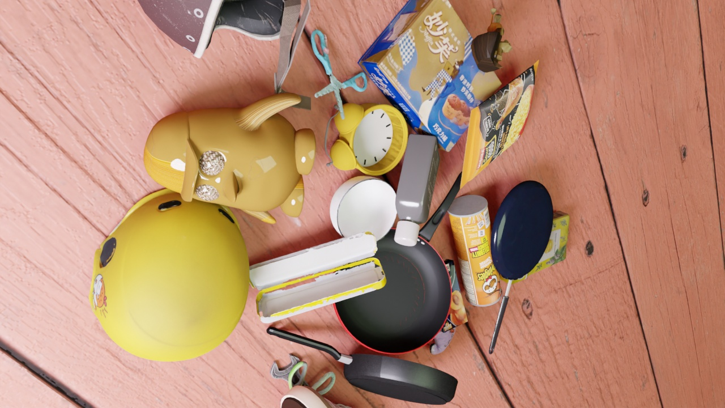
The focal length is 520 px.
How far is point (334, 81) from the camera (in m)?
0.764
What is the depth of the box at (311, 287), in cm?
80.6
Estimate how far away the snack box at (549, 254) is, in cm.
112.6
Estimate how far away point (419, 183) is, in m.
0.826
